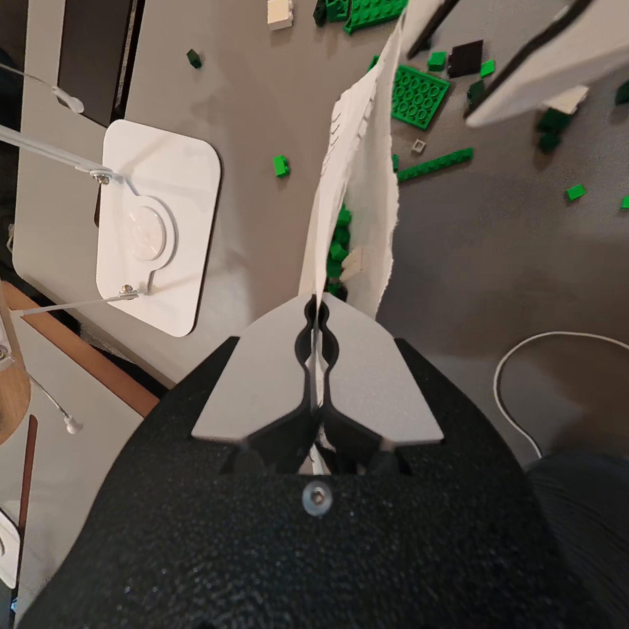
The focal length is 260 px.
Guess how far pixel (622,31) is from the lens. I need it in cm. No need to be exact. 7 cm.
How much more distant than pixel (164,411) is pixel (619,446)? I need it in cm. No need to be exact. 14 cm.
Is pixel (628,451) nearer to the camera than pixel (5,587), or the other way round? Pixel (628,451).
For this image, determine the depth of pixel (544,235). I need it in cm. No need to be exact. 20 cm.
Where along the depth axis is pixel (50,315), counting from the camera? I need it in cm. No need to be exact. 39 cm.
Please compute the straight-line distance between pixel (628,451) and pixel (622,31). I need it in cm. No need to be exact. 28 cm.
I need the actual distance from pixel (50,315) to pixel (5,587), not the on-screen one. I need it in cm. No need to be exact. 71 cm.
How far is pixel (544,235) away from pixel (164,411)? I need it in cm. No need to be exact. 26 cm.
